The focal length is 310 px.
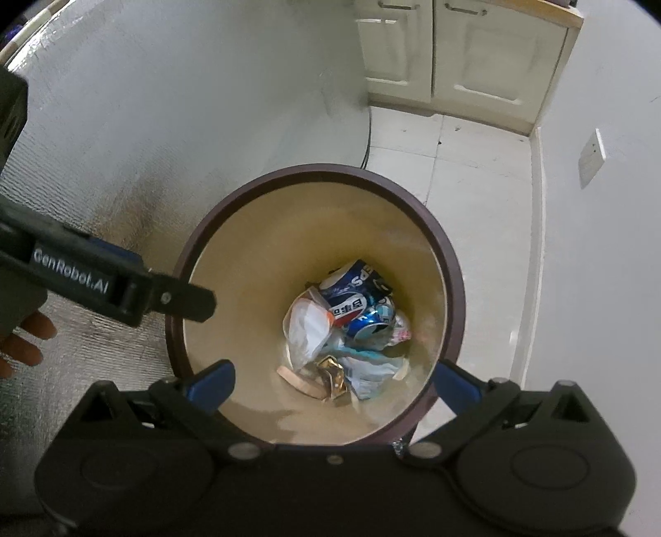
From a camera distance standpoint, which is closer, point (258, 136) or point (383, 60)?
point (258, 136)

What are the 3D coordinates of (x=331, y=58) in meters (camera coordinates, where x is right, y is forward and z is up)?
(-0.013, 0.495, 0.461)

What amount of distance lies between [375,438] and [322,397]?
0.711 ft

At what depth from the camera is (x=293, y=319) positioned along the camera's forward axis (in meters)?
0.402

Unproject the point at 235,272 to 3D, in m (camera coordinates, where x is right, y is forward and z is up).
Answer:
(-0.108, 0.313, 0.016)

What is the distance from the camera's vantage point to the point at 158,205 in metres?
0.272

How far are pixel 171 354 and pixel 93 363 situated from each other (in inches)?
4.06

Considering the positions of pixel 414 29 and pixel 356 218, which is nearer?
pixel 356 218

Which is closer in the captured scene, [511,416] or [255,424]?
[511,416]

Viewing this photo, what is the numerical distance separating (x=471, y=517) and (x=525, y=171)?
97.2cm

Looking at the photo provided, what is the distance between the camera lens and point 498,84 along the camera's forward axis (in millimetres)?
644

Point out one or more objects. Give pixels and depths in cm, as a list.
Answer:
- smooth plastic bin (450, 289): 20.6 cm
- tiled floor (467, 174): 77.9 cm

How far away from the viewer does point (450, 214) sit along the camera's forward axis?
0.757 metres

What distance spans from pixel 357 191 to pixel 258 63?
0.880ft

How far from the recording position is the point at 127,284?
3.77 inches

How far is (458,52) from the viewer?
59.4 cm

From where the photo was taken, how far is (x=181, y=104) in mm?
252

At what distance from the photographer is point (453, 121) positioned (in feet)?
2.747
